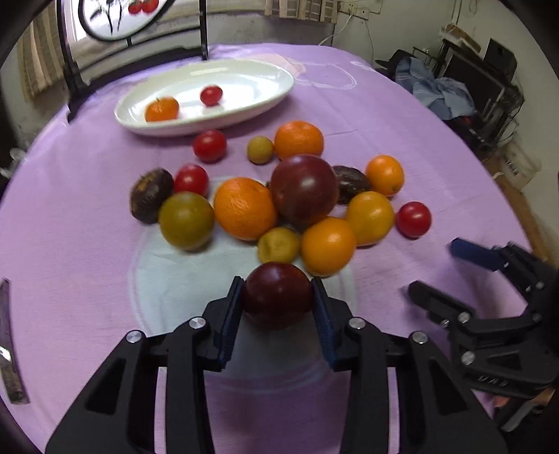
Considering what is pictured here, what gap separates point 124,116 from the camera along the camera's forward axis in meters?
0.203

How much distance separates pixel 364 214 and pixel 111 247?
0.197 meters

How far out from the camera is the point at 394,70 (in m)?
0.759

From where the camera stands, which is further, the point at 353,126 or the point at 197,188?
the point at 353,126

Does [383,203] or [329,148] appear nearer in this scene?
[383,203]

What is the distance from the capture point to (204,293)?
0.426 ft

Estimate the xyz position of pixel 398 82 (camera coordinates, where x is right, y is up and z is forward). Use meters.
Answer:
(0.613, 0.741, 0.758)

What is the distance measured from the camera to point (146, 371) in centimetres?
5.4

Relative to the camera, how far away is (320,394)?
10.0 centimetres

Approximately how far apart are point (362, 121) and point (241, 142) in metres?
0.172

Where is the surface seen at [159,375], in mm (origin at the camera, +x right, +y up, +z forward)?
(-74, -92, 97)

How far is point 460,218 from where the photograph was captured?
174 millimetres

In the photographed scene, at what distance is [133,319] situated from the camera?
11.4 cm

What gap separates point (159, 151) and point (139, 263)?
127 millimetres

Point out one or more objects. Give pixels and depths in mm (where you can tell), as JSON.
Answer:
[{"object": "mandarin", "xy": [162, 109], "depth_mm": 189}, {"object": "white oval dish", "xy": [273, 94]}, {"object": "dark red plum", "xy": [278, 295], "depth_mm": 98}, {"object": "small tomato", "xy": [211, 95], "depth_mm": 227}]

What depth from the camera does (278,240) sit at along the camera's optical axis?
128 millimetres

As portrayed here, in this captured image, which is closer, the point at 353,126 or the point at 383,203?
the point at 383,203

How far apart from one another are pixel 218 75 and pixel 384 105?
29.5cm
